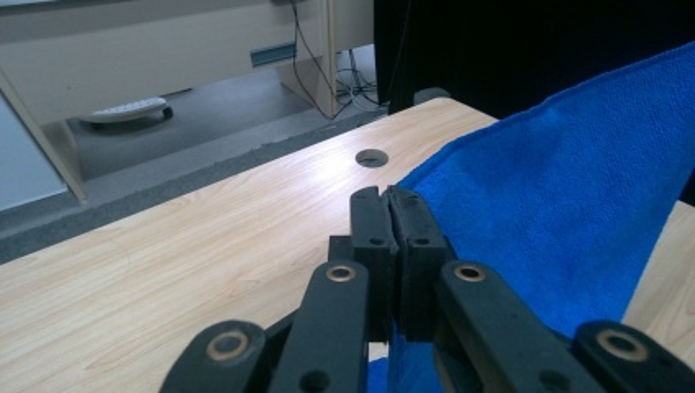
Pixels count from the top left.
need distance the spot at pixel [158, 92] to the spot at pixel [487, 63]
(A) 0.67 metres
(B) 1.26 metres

(B) 1.26 metres

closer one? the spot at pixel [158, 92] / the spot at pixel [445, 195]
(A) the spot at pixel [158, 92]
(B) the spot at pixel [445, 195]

(B) the spot at pixel [445, 195]

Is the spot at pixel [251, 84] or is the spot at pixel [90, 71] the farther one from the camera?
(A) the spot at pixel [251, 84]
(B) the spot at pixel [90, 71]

(A) the spot at pixel [251, 84]

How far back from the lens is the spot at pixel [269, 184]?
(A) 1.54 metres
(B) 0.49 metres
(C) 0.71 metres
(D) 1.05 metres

(B) 0.49 metres

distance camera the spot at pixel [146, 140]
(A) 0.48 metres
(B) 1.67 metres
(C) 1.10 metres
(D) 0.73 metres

(B) 1.67 metres

